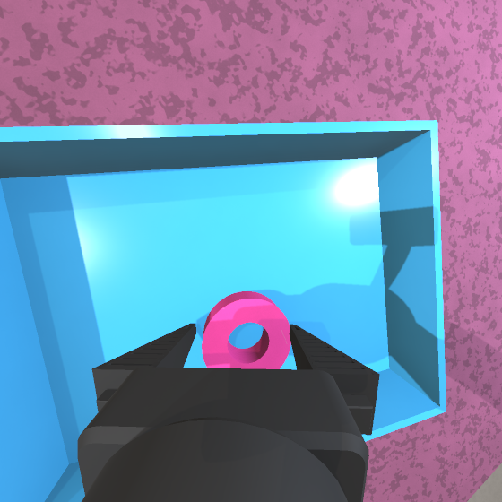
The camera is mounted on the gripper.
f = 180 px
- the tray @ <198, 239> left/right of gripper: left
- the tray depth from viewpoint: 14.4 centimetres
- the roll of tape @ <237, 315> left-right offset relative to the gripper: left 0.3 centimetres
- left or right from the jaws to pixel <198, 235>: left
